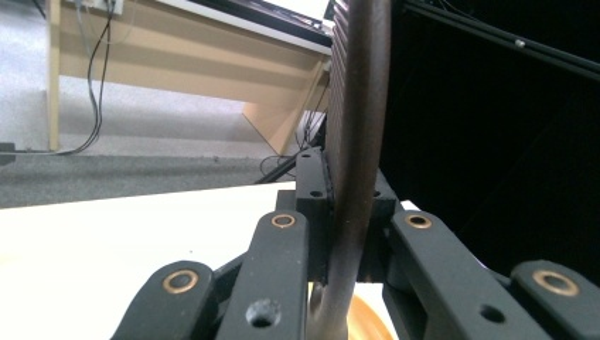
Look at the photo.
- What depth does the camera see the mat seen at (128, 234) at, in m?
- 0.289 meters
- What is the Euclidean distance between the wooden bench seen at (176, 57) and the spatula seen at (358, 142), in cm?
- 141.7 centimeters
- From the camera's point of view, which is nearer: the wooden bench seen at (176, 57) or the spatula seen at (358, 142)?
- The spatula
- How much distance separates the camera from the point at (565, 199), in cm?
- 90.0 centimeters
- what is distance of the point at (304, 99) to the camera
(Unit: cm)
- 179.0 centimeters
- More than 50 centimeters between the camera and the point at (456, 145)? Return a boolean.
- True
